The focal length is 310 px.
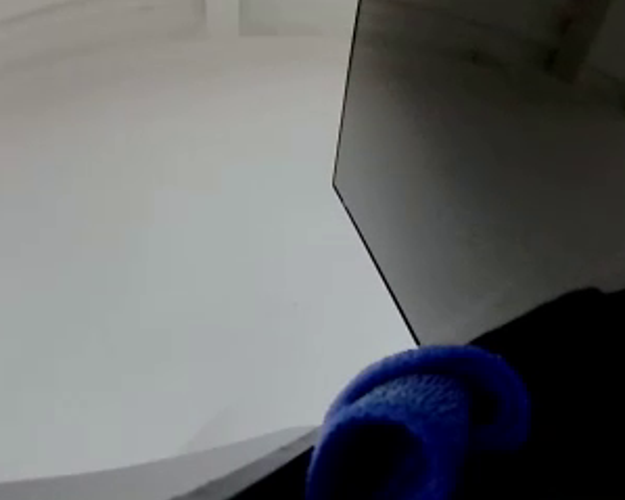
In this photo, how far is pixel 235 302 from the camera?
0.252 meters

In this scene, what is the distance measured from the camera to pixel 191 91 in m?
0.504

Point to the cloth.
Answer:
(398, 486)

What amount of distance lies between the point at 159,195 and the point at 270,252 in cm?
14.6

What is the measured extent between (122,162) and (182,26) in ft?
2.374

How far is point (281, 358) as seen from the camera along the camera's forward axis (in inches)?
8.78

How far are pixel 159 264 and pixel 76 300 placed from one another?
7.8 centimetres

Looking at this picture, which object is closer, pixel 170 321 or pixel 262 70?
pixel 170 321

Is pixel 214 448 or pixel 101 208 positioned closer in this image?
pixel 214 448

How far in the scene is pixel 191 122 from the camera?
432mm

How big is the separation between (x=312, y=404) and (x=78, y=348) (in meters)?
0.184

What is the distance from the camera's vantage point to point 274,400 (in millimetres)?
203

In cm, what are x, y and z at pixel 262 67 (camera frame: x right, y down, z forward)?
(-10.8, -36.6, 59.3)

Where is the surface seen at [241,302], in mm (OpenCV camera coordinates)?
(-57, 42, 252)

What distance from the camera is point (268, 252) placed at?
28.7 cm

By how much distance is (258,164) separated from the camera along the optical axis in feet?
1.227

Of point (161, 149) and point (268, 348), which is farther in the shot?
point (161, 149)

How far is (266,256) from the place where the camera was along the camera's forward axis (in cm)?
28.5
